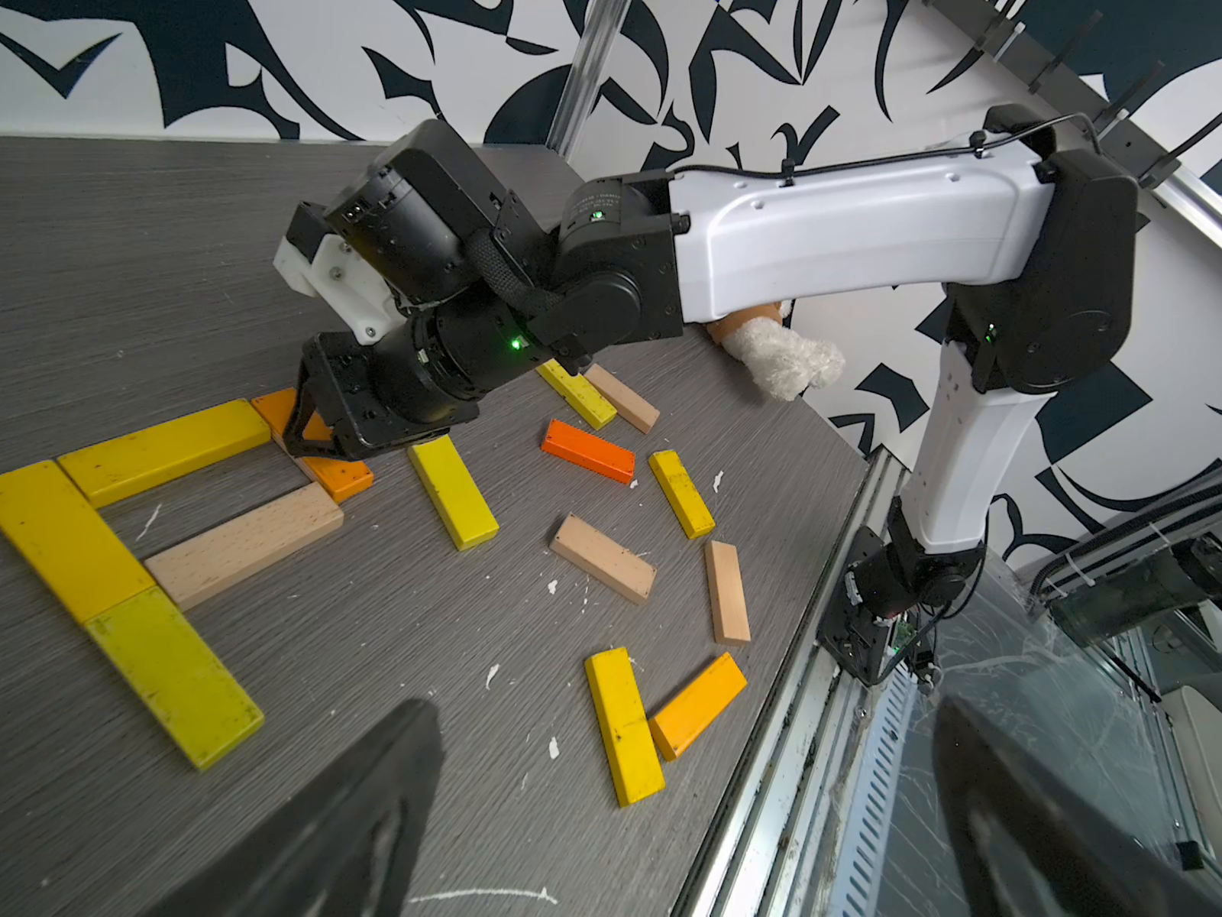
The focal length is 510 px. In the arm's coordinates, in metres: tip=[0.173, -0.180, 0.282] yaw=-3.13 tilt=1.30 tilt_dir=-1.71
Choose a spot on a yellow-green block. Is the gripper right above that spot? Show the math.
Yellow-green block: at (173, 670)
Where the gripper would land: (423, 900)
Gap right in the image ~ -0.146 m
Gap up in the image ~ 0.073 m
Image right, in the arm's axes = (cos(yaw), sin(yaw)) = (cos(-3.13), sin(-3.13)) = (-1.000, -0.012)
Image up, in the arm's axes = (-sin(yaw), cos(yaw)) = (0.012, -1.000)
Move = gap right * image right + gap up * image up = -0.146 * (-1.000, -0.012) + 0.073 * (0.012, -1.000) = (0.147, -0.071) m
New position = tip + move = (0.173, -0.180) + (0.147, -0.071) = (0.320, -0.251) m
Distance to move = sqrt(0.147**2 + (-0.071)**2) = 0.163 m
Lined up (within 0.02 m)? 0.163 >= 0.02, so no
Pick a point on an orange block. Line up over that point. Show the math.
Orange block: at (570, 444)
Where the gripper would land: (423, 900)
Gap right in the image ~ 0.027 m
Gap up in the image ~ 0.306 m
Image right, in the arm's axes = (cos(yaw), sin(yaw)) = (cos(-3.13), sin(-3.13)) = (-1.000, -0.012)
Image up, in the arm's axes = (-sin(yaw), cos(yaw)) = (0.012, -1.000)
Move = gap right * image right + gap up * image up = 0.027 * (-1.000, -0.012) + 0.306 * (0.012, -1.000) = (-0.023, -0.306) m
New position = tip + move = (0.173, -0.180) + (-0.023, -0.306) = (0.150, -0.486) m
Distance to move = sqrt((-0.023)**2 + (-0.306)**2) = 0.307 m
Already lined up (within 0.02 m)? 0.307 >= 0.02, so no
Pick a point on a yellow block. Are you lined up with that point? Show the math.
Yellow block: at (117, 469)
Where the gripper would land: (423, 900)
Gap right in the image ~ -0.224 m
Gap up in the image ~ 0.164 m
Image right, in the arm's axes = (cos(yaw), sin(yaw)) = (cos(-3.13), sin(-3.13)) = (-1.000, -0.012)
Image up, in the arm's axes = (-sin(yaw), cos(yaw)) = (0.012, -1.000)
Move = gap right * image right + gap up * image up = -0.224 * (-1.000, -0.012) + 0.164 * (0.012, -1.000) = (0.226, -0.161) m
New position = tip + move = (0.173, -0.180) + (0.226, -0.161) = (0.399, -0.341) m
Distance to move = sqrt(0.226**2 + (-0.161)**2) = 0.277 m
Lined up (within 0.02 m)? 0.277 >= 0.02, so no
